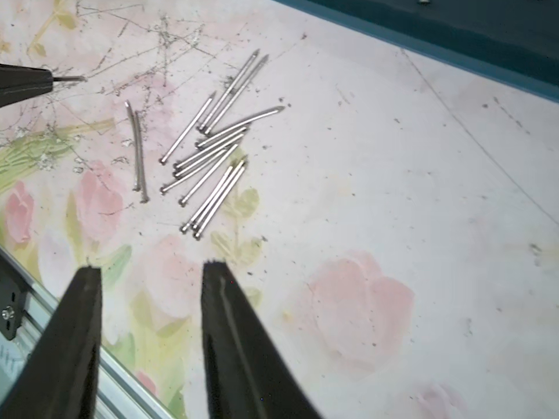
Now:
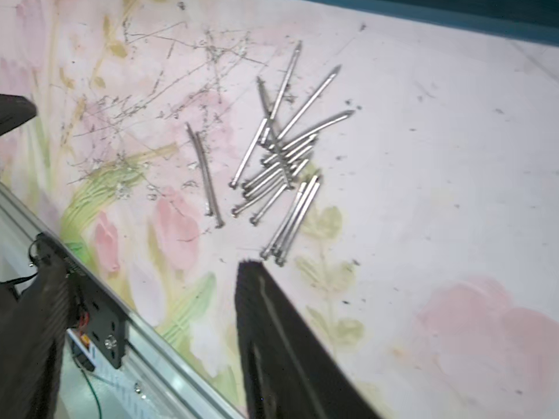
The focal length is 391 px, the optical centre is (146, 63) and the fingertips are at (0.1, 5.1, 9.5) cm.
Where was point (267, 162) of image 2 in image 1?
[200, 145]
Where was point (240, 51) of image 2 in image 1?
[191, 41]
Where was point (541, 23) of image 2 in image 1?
[449, 49]
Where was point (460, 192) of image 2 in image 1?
[357, 184]
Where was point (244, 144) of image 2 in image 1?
[181, 127]
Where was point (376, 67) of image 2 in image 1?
[309, 72]
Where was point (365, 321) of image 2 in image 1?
[264, 289]
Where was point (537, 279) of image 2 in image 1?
[401, 255]
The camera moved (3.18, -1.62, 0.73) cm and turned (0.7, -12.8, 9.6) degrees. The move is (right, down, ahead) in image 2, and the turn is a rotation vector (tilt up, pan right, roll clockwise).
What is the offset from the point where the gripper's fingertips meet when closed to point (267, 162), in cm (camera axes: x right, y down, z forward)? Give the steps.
Match in image 1: (200, 145)
Lens distortion: small
Corrected for the turn = (200, 145) rotated by (-0.7, 12.8, -9.6) degrees = (308, 137)
Disparity in x = 308 - 267 = 41 px
Pixels from centre = 308 - 146 = 162 px
Depth = (focal length * move right - pixels from centre * move ahead) / disparity = (391 * 3.18 - 162 * 0.73) / 41 = (1243.38 - 118.26) / 41 = 1125.12 / 41 = 27.4 cm
Right of the camera ≈ 8.4 cm
Down from the camera ≈ 6.5 cm
From the fingertips = (right, down, depth) - fingertips = (8.4, 6.5, 27.4) - (0.1, 5.1, 9.5) = (8.3, 1.4, 17.9) cm
If I closed now, would that point be between the fingertips? no
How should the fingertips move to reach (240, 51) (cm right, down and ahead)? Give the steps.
Match in image 1: (191, 41)
Lens distortion: small
Corrected for the turn = (191, 41) rotated by (-0.7, 12.8, -9.6) degrees = (279, 30)
Disparity in x = 279 - 240 = 39 px
Pixels from centre = 279 - 146 = 133 px
Depth = (focal length * move right - pixels from centre * move ahead) / disparity = (391 * 3.18 - 133 * 0.73) / 39 = (1243.38 - 97.09) / 39 = 1146.29 / 39 = 29.4 cm
Right of the camera = (x - centre x) * depth / focal length = (240 - 146) * 29.4 / 391 = 7.1 cm
Down from the camera = (y - centre y) * depth / focal length = (51 - 63) * 29.4 / 391 = -0.9 cm
From the fingertips = (right, down, depth) - fingertips = (7.1, -0.9, 29.4) - (0.1, 5.1, 9.5) = (7.0, -6.0, 19.9) cm
If I closed now, would that point be between the fingertips? no
